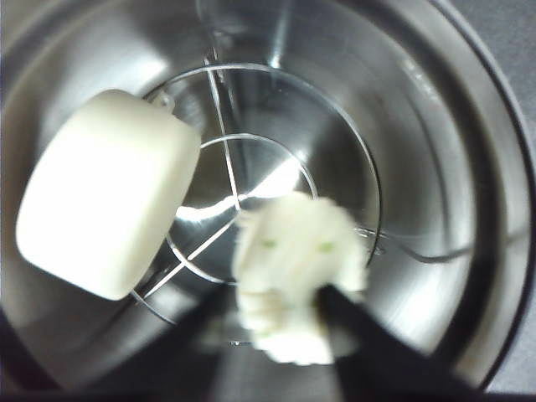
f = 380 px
I need the width of the smooth bun at (105,193).
Around 4.1cm.
How far off is the ridged bun at (297,277) from whoever took this picture?
Around 10.9cm.
